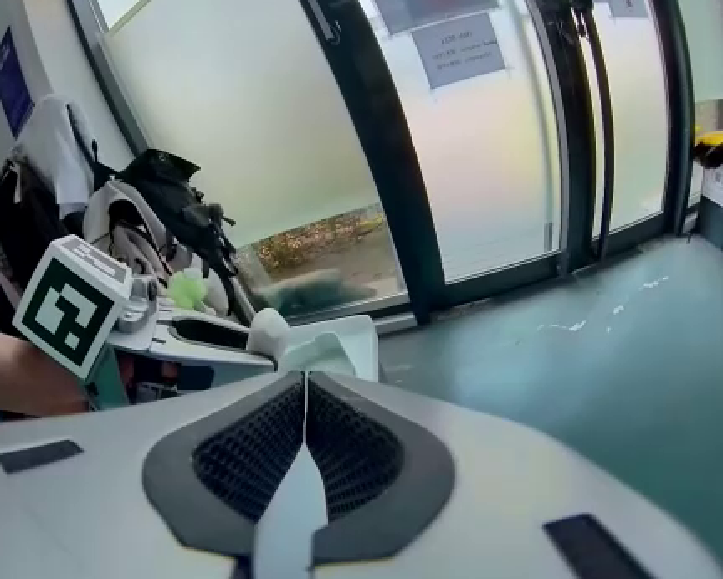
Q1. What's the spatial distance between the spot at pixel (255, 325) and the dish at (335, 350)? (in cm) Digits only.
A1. 10.4

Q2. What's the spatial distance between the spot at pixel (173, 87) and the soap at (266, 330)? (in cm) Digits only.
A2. 116.3

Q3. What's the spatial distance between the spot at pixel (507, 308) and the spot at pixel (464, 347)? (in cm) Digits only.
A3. 29.7

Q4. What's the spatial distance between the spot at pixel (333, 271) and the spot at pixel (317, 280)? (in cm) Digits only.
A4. 11.8

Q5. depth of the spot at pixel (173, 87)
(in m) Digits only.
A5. 0.644

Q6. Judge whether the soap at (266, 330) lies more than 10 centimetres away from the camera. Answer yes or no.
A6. Yes

